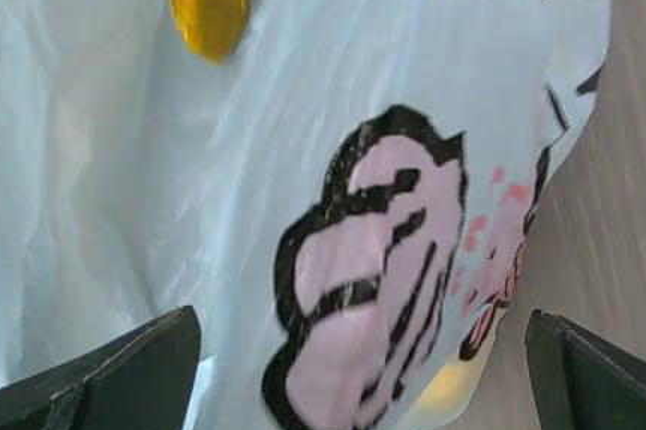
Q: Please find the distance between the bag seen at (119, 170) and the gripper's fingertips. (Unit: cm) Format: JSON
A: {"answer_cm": 20.8}
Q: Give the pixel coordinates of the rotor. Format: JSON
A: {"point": null}
